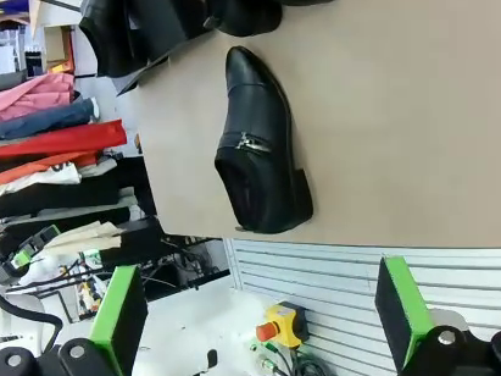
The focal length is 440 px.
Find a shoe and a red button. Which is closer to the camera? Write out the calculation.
Shoe: at (268, 192), depth ≈ 56.3 cm
Red button: at (268, 331), depth ≈ 87.5 cm
Comparison: 56.3 < 87.5
Closer to the camera: shoe
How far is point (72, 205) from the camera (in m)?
2.030
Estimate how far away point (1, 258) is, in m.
0.749
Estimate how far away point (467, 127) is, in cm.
38.1
